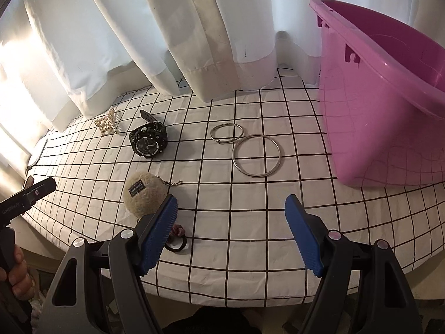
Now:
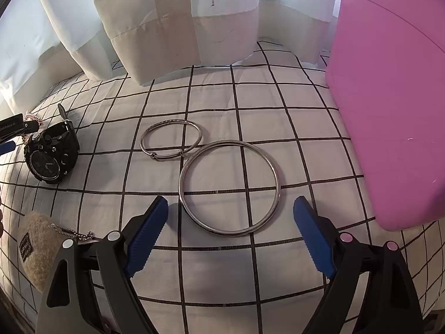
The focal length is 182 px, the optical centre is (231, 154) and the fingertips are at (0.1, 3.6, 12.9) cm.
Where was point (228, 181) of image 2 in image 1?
[256, 153]
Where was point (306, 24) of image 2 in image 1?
[305, 59]
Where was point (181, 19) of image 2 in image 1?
[227, 64]
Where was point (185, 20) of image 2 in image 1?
[230, 64]
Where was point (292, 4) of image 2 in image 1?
[297, 42]
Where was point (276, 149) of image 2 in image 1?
[281, 139]
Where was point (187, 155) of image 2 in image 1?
[236, 141]
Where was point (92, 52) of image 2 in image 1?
[165, 76]
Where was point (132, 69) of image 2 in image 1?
[198, 92]
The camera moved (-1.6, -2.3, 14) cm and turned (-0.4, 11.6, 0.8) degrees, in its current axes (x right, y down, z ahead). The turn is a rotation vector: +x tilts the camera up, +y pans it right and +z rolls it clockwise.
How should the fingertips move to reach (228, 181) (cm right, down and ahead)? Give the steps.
Match in image 1: (256, 153)
Lens distortion: small
With the camera's turn undone = (256, 153) rotated by (0.4, -11.6, -0.8) degrees = (219, 152)
Disparity in y = 152 − 181 = -29 px
Pixels from centre = 152 − 154 = -2 px
Depth = (focal length × move down − pixels from centre × move ahead) / disparity = (182 × (-2.3) − (-2) × 14) / (-29) = (-418.6 − (-28)) / (-29) = -390.6 / (-29) = 13.5 cm
Right of the camera = (x − centre x) × depth / focal length = (228 − 231) × 13.5 / 182 = -0.2 cm
Down from the camera = (y − centre y) × depth / focal length = (181 − 154) × 13.5 / 182 = 2.0 cm
From the fingertips = (right, down, depth) − fingertips = (-0.2, 2.0, 13.5) − (0.1, 3.6, 12.9) = (-0.3, -1.6, 0.6) cm
Between the fingers? maybe
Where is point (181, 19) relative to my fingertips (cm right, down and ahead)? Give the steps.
Match in image 1: (227, 64)
Lens distortion: too large to triangulate
Depth by eye ≈ 13.9 cm
Right of the camera ≈ -5.1 cm
Down from the camera ≈ -13.6 cm
From the fingertips = (right, down, depth) − fingertips = (-5.1, -13.6, 13.9) − (0.1, 3.6, 12.9) = (-5.2, -17.2, 1.0) cm
Between the fingers? no
